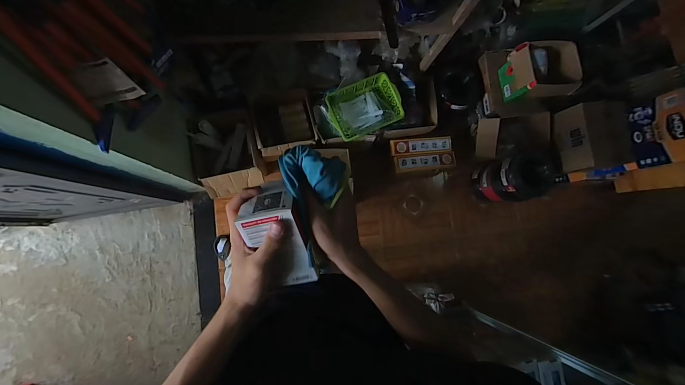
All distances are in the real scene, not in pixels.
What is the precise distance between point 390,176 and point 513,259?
0.768 meters

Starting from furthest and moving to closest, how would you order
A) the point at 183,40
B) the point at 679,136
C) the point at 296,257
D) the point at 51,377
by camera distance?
the point at 51,377
the point at 679,136
the point at 183,40
the point at 296,257

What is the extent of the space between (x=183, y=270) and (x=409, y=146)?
47.87 inches

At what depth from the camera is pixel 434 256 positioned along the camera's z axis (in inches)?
59.28

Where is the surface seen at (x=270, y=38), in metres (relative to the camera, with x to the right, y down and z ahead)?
(-0.245, -0.521, 0.986)

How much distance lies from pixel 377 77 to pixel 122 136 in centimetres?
95.5

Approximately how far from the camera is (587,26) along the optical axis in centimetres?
131.3

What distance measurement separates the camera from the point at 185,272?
137.2 centimetres

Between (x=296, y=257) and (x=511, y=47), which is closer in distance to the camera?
(x=296, y=257)

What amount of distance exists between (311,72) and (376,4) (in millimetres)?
416

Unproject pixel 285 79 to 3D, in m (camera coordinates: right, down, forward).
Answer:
(-0.239, -0.469, 1.215)

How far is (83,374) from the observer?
1276 mm

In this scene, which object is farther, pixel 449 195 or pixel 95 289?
pixel 449 195

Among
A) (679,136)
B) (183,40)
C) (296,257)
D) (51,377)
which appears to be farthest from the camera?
(51,377)

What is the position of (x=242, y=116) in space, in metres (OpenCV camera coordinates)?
(-0.439, -0.333, 1.280)

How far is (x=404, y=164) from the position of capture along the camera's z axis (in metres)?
1.352

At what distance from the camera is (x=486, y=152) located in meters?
1.394

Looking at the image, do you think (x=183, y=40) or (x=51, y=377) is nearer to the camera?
(x=183, y=40)

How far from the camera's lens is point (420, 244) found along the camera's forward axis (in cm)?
150.9

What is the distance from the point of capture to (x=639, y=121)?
1.240 meters

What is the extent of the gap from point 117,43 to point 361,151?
0.955 m

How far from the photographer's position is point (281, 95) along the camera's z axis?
1253 mm

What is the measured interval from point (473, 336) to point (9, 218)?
193.6 cm
